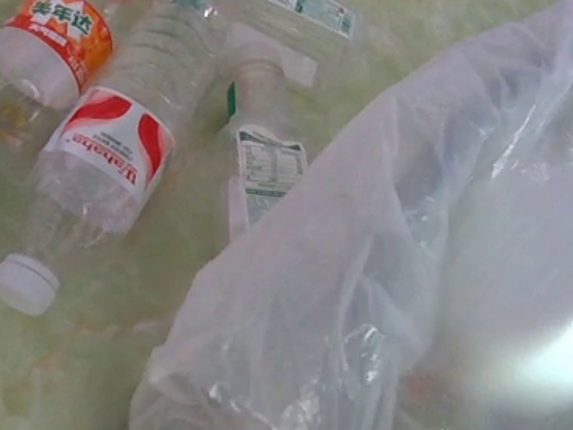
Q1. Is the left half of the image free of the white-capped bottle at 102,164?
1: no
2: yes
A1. 1

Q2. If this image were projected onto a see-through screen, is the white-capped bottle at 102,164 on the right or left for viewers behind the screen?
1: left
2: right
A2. 2

